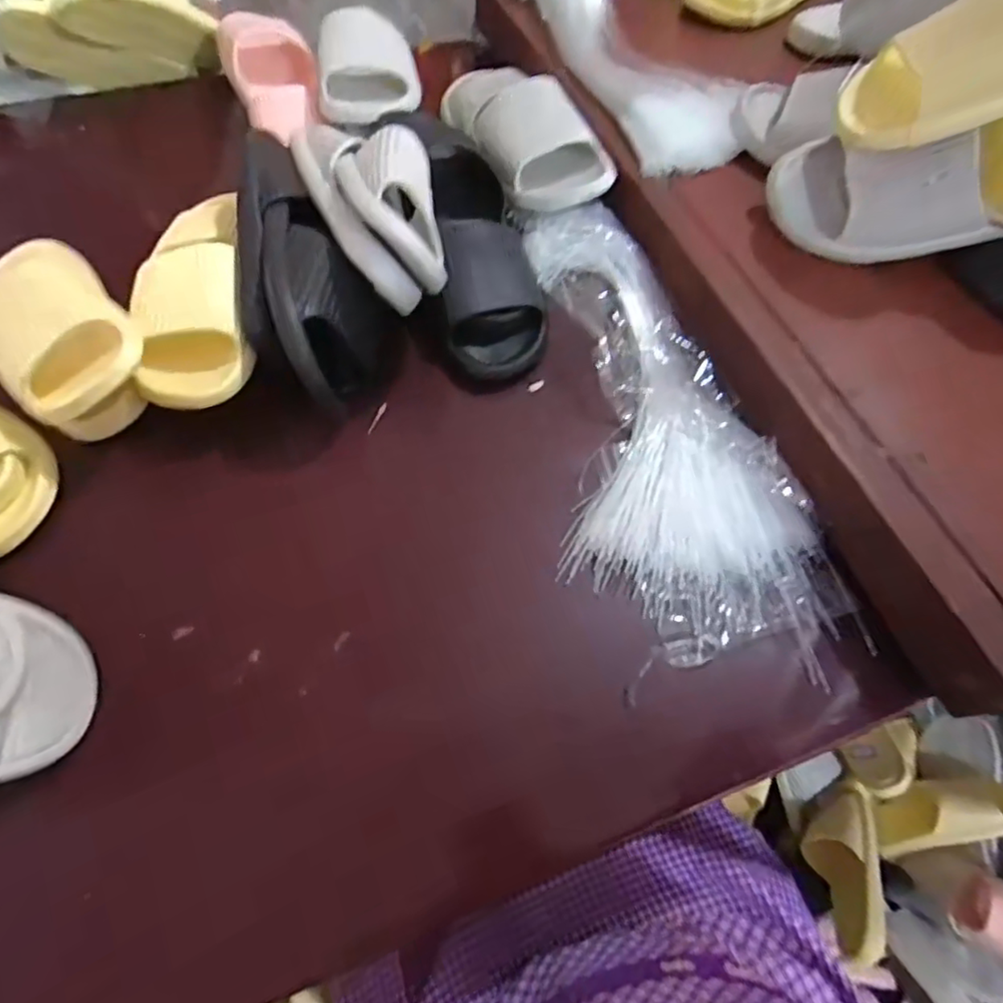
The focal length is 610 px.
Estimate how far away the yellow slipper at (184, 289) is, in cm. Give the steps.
Edges: (179, 214), (202, 410)
Actual size across the view ~ 17.2 cm
Apparent size = sqrt((202 - 179)**2 + (410 - 214)**2) = 197 px
Distance from the camera = focal length * actual size / apparent size = 610 * 17.2 / 197 = 53.3 cm
